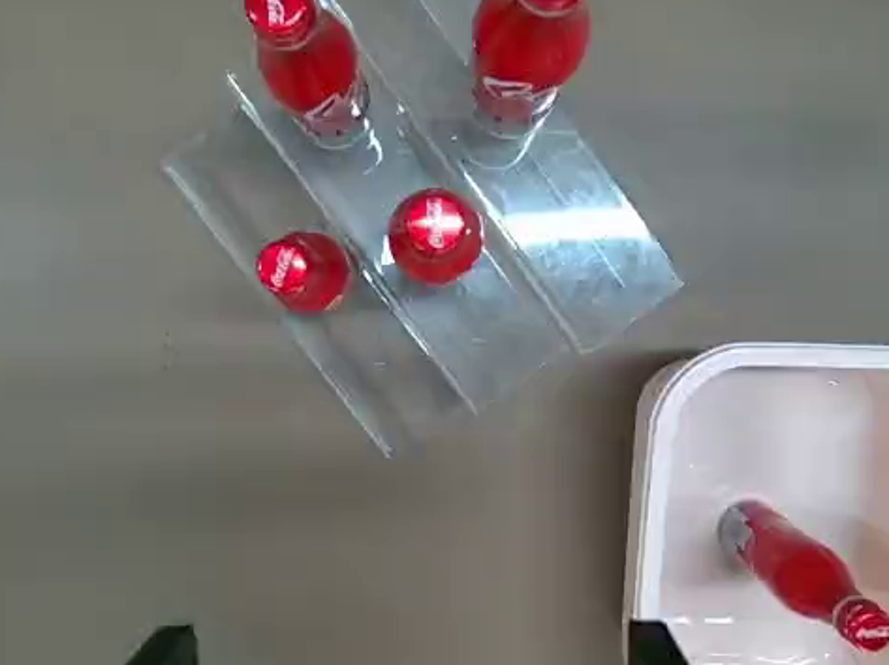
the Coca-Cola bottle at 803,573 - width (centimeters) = 5
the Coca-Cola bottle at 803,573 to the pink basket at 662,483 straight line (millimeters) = 128
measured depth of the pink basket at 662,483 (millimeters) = 463
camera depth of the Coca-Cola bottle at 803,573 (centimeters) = 49
